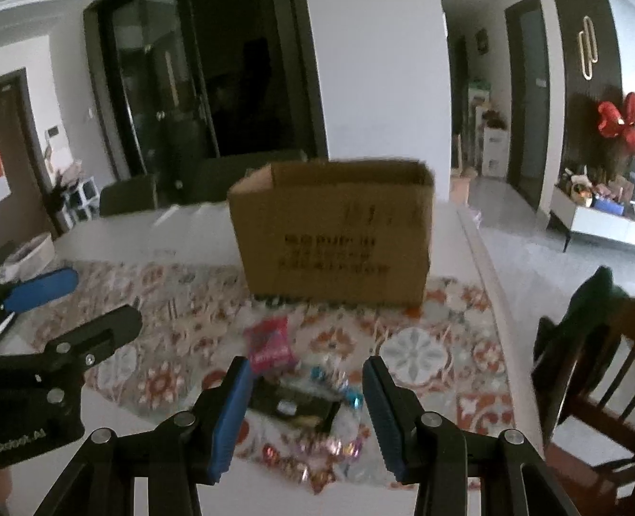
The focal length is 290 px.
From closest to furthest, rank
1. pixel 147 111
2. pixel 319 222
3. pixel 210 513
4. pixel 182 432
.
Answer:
pixel 182 432, pixel 210 513, pixel 319 222, pixel 147 111

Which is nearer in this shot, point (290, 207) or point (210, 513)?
point (210, 513)

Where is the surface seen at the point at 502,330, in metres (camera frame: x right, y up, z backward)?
(0.224, -0.081, -0.294)

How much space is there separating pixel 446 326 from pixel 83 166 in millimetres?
2581

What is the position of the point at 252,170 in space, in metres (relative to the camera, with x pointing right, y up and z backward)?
(-0.180, 0.247, -0.781)

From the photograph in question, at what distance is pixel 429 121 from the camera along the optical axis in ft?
3.856

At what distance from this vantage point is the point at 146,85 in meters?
1.431

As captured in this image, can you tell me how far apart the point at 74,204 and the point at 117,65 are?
3.627 feet

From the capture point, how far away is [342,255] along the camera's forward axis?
0.327m

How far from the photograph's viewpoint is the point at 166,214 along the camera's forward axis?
78.0cm

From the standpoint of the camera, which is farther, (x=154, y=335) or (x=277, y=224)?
(x=154, y=335)

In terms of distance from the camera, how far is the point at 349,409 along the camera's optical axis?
245 millimetres

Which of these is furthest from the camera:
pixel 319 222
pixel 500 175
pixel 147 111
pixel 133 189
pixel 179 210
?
pixel 500 175

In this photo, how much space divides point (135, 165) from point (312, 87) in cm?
139.4

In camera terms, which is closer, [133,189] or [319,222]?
[319,222]

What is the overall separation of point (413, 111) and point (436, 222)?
89.4cm

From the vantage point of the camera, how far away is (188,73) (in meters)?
1.360

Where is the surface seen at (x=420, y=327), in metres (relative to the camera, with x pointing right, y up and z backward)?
(0.120, -0.079, -0.321)

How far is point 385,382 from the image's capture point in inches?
3.49

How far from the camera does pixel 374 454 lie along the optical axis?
0.668 feet

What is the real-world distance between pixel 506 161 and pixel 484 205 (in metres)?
1.063

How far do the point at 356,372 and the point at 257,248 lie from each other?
0.605 feet

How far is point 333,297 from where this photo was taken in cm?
36.3
